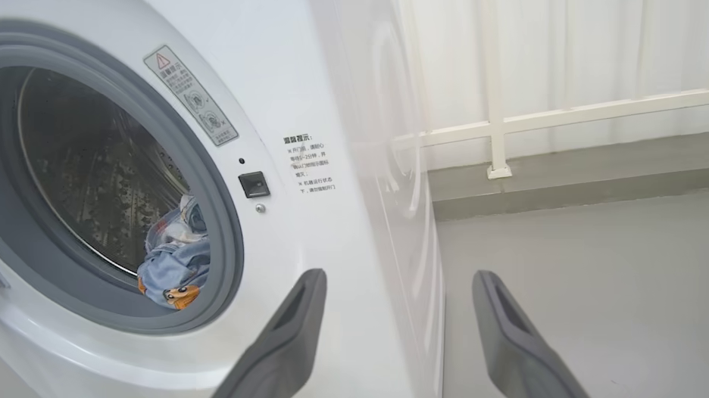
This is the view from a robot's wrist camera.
camera distance the white railing at pixel (626, 107) minus the spot at (42, 361): 34.6 cm
far object the spot at (6, 324) vs the spot at (382, 150): the spot at (6, 324)
the spot at (119, 154) camera range: 53.8 cm
closest to lens, the spot at (475, 225) or the spot at (115, 215): the spot at (115, 215)
